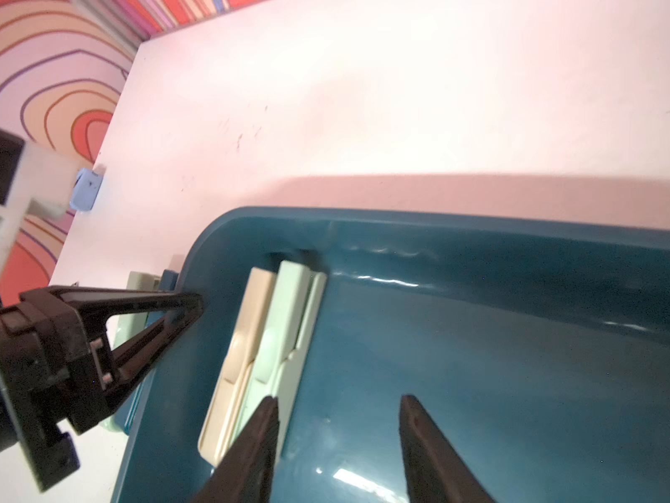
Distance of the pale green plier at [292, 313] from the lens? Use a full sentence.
From the viewpoint of this photo, the pale green plier at [292, 313] is 20.4 cm away.
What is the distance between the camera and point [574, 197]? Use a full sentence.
Point [574, 197] appears at a camera distance of 17.8 cm.
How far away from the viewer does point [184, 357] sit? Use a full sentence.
Point [184, 357] sits 21.0 cm from the camera.
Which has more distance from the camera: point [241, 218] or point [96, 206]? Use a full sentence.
In this photo, of point [96, 206] and point [241, 218], the more distant one is point [96, 206].
